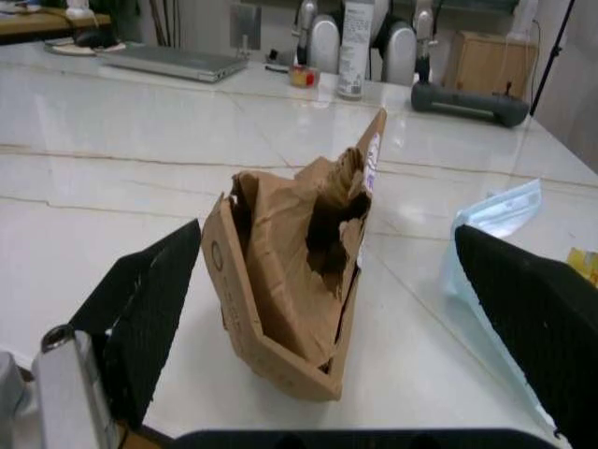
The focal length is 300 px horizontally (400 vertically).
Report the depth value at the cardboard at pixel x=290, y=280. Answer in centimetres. The cardboard at pixel x=290, y=280 sits about 16.0 centimetres away.
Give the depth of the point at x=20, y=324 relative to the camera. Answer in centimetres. Somewhere near 20.5 centimetres.
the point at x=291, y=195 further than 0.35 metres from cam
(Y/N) N
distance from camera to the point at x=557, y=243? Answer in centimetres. Depth: 31.1 centimetres.
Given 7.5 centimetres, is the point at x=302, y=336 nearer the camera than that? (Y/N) N
